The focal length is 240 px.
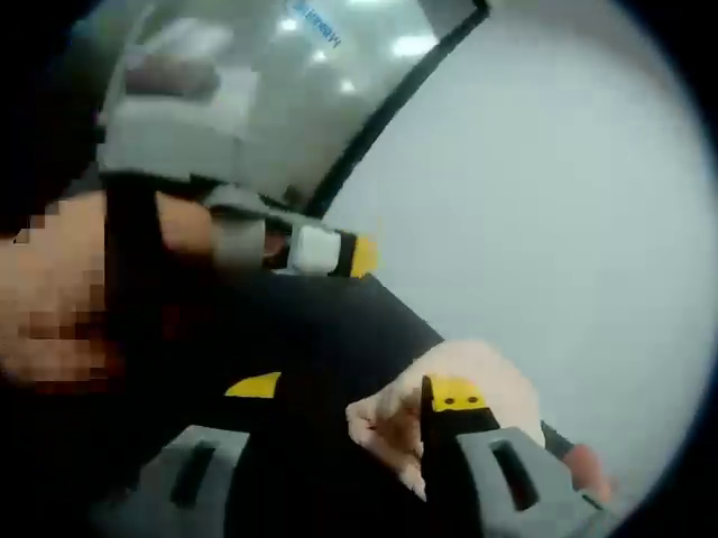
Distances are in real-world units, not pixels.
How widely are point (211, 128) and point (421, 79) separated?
0.791 m

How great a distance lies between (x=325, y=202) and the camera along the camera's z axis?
2.714ft

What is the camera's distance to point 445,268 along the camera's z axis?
58.5 centimetres

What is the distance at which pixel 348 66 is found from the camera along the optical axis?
56.8 cm

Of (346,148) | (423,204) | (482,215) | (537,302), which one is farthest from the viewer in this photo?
(346,148)

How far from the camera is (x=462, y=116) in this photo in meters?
0.606

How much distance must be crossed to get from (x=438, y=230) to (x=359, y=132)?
1.560 ft

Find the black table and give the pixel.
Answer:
(324, 326)

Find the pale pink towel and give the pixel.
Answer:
(476, 376)

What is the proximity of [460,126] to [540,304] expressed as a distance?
57.7 centimetres

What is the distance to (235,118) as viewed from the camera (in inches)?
19.33

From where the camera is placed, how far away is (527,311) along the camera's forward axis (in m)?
0.449

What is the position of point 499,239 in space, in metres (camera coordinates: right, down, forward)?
(0.355, -0.072, 0.515)

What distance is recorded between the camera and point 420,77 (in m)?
0.700

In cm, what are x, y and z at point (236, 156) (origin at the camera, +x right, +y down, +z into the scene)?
(-35.3, -32.4, 56.7)

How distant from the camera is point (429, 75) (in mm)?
698

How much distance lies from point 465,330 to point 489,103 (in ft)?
2.370

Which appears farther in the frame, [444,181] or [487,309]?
[444,181]

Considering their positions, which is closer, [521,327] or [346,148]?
[521,327]
